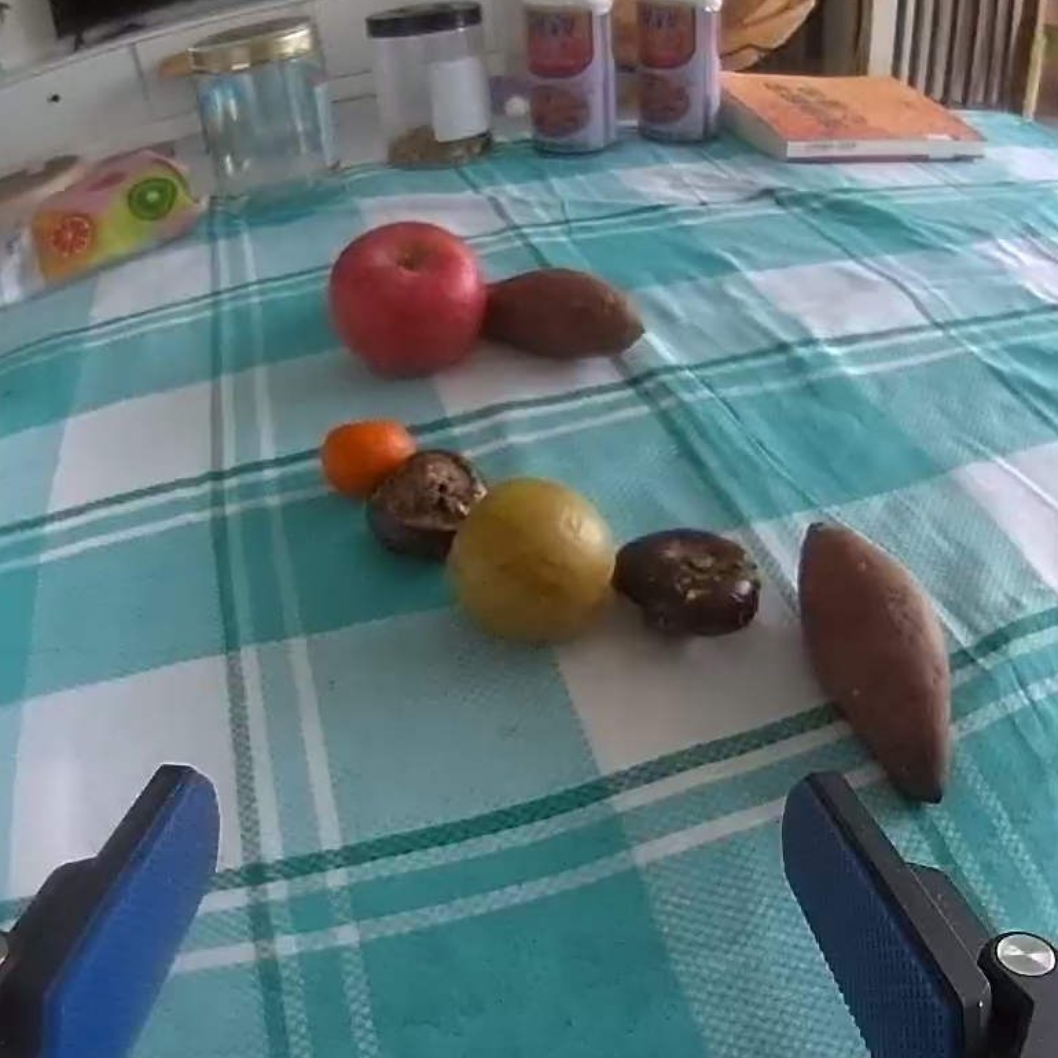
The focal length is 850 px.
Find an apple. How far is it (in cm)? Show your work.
Location: (408, 296)
Edges: (329, 299), (485, 299)
Span in the image = 485 - 329 = 156 px
True span ~ 6.5 cm
Distance = focal length * true span / span in the image = 850 * 6.5 / 156 = 35.4 cm
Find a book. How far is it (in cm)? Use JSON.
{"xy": [790, 116], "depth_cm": 55.4}
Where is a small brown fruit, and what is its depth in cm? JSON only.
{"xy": [874, 636], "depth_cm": 21.4}
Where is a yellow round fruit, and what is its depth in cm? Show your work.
Location: (531, 555)
Edges: (522, 641), (539, 478)
Span in the image = sqrt((539 - 522)**2 + (641 - 478)**2) = 164 px
True span ~ 4.7 cm
Distance = focal length * true span / span in the image = 850 * 4.7 / 164 = 24.4 cm
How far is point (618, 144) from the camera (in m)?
0.577
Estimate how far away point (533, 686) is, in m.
0.249
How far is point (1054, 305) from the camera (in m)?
0.393
